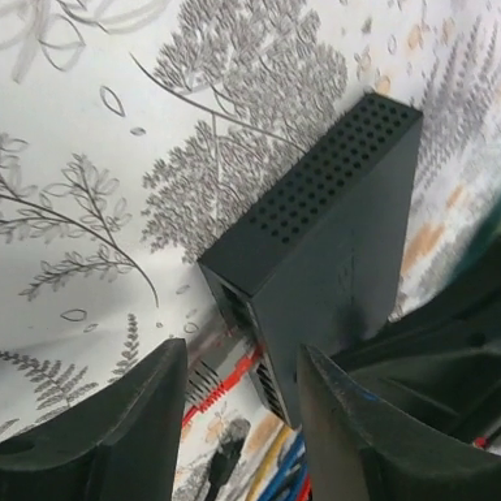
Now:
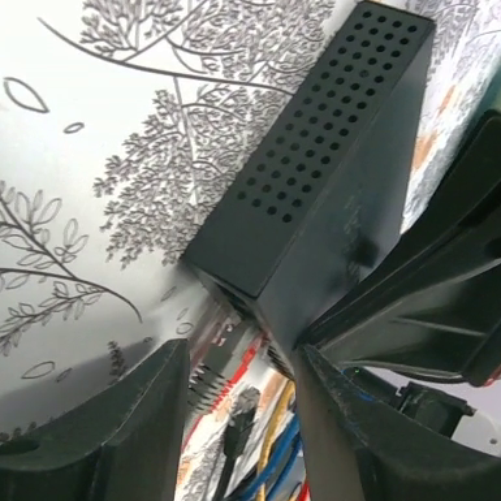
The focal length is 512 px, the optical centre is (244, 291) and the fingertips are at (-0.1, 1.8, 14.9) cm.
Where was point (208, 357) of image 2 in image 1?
[206, 355]
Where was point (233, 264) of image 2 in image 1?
[238, 269]
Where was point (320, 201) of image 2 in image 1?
[314, 231]
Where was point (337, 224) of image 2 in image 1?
[330, 258]
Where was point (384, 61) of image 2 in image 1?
[379, 136]
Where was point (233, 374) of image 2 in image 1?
[226, 376]
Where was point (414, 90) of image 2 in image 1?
[402, 163]
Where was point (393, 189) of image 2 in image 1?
[385, 252]
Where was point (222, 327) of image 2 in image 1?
[222, 337]
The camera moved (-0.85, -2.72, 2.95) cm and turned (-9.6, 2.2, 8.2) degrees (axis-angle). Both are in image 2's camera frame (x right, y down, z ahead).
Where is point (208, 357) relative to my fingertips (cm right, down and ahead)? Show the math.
Match in image 1: (206, 355)
Lens distortion: small
Without the rotation = (206, 355) rotated by (9.6, -2.2, -8.2) degrees = (190, 275)
Disparity in y = 275 - 357 = -82 px
Pixels from centre = 275 - 291 = -16 px
Depth = (focal length * move down - pixels from centre * move ahead) / disparity = (512 * (-2.72) - (-16) * 2.95) / (-82) = (-1392.64 - (-47.2)) / (-82) = -1345.44 / (-82) = 16.4 cm
Right of the camera = (x - centre x) * depth / focal length = (208 - 244) * 16.4 / 512 = -1.2 cm
Down from the camera = (y - centre y) * depth / focal length = (357 - 291) * 16.4 / 512 = 2.1 cm
Offset = (right, down, depth) - fingertips = (-1.2, 2.1, 16.4) - (-0.1, 1.8, 14.9) = (-1.1, 0.3, 1.5) cm
Would closing now pinch that exact spot? maybe
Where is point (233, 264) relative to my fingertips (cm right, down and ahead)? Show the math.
Match in image 1: (238, 269)
Lens distortion: small
Without the rotation = (238, 269) rotated by (9.6, -2.2, -8.2) degrees = (209, 184)
Disparity in y = 184 - 264 = -80 px
Pixels from centre = 184 - 291 = -107 px
Depth = (focal length * move down - pixels from centre * move ahead) / disparity = (512 * (-2.72) - (-107) * 2.95) / (-80) = (-1392.64 - (-315.65)) / (-80) = -1076.99 / (-80) = 13.5 cm
Right of the camera = (x - centre x) * depth / focal length = (233 - 244) * 13.5 / 512 = -0.3 cm
Down from the camera = (y - centre y) * depth / focal length = (264 - 291) * 13.5 / 512 = -0.7 cm
Offset = (right, down, depth) - fingertips = (-0.3, -0.7, 13.5) - (-0.1, 1.8, 14.9) = (-0.2, -2.5, -1.4) cm
Would closing now pinch that exact spot? no
